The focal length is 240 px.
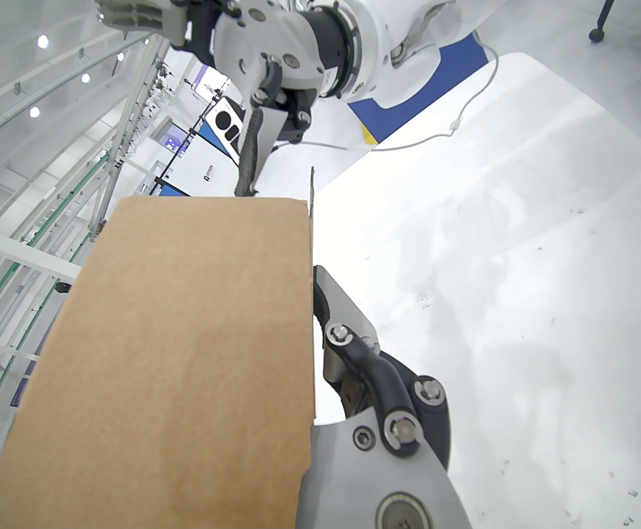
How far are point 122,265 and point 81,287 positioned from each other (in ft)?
0.04

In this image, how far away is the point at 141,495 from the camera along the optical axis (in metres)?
0.04

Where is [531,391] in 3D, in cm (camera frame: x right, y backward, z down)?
(20.6, -21.0, 11.3)

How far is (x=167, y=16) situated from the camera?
0.13 metres

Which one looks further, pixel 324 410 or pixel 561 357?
pixel 324 410

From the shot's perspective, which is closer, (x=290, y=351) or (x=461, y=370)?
(x=290, y=351)

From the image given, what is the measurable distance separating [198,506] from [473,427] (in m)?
0.29

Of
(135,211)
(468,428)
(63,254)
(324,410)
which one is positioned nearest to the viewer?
(135,211)

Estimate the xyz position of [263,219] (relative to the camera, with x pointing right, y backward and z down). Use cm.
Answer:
(-2.0, -9.9, -2.1)

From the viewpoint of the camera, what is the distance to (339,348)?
0.271 feet

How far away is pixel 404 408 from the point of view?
2.41 inches

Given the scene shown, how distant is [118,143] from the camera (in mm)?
5221

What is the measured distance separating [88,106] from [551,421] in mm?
7228

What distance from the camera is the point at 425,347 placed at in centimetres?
29.9

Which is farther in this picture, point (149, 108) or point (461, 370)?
point (149, 108)

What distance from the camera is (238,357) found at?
0.201ft

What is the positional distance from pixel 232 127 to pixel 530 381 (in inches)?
15.05

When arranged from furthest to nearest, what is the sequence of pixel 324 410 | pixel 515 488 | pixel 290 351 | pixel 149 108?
pixel 149 108
pixel 324 410
pixel 515 488
pixel 290 351

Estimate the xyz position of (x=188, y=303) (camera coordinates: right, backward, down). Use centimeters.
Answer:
(-3.6, -6.9, 0.9)

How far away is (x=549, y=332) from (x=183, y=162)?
4.40 meters

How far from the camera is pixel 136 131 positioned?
17.803ft

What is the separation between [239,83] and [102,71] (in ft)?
24.64

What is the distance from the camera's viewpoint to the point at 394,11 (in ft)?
0.57
